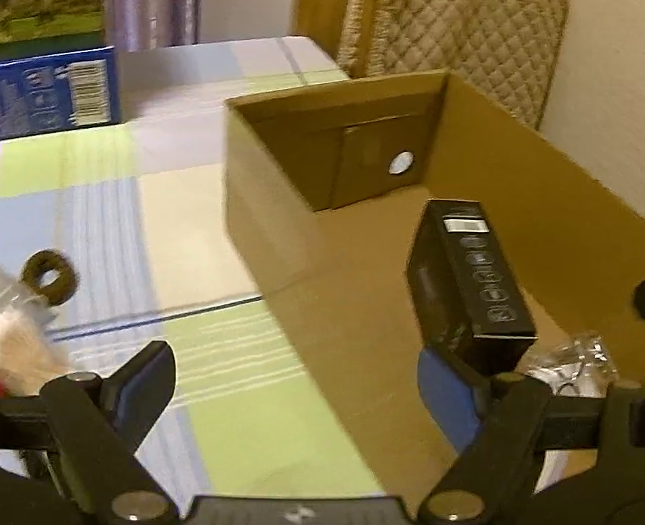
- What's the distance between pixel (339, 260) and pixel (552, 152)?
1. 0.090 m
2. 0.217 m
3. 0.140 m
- 2
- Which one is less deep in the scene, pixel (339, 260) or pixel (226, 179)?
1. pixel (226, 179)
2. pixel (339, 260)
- 2
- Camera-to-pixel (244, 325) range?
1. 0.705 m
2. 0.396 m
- 2
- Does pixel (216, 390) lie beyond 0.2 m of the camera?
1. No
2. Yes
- 2
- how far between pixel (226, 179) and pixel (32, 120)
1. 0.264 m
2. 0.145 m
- 1
